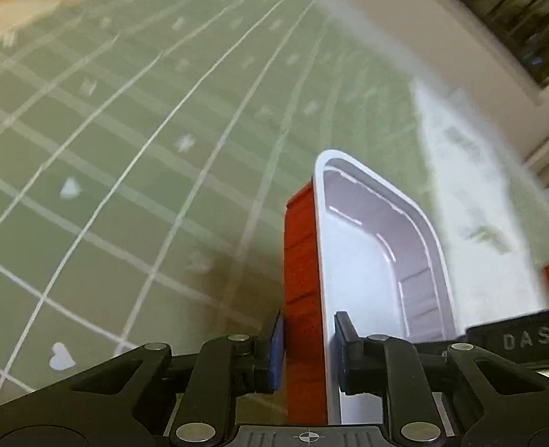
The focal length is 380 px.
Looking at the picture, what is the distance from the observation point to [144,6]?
0.389 metres

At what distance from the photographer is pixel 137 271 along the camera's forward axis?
21.6cm

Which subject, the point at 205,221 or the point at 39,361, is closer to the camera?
the point at 39,361

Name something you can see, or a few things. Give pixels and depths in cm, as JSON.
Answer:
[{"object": "green grid mat", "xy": [102, 178], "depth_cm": 23.8}]

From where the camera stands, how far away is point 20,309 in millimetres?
164

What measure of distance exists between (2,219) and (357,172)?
0.672 ft

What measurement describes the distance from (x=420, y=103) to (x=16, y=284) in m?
0.794

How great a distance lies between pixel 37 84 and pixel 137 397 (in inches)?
10.96

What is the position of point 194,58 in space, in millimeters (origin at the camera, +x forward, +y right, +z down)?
(380, -89, -177)

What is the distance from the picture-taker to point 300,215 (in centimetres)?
16.6

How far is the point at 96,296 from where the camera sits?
0.193m

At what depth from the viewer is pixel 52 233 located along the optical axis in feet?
0.648

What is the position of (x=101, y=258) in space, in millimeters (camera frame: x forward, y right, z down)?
(208, -102, 20)

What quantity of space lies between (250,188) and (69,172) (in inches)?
5.67

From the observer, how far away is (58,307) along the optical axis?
177 mm

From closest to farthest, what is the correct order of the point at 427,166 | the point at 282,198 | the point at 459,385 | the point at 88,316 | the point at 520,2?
1. the point at 459,385
2. the point at 88,316
3. the point at 282,198
4. the point at 427,166
5. the point at 520,2

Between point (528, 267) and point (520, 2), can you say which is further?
point (520, 2)

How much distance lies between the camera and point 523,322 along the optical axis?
0.115 metres
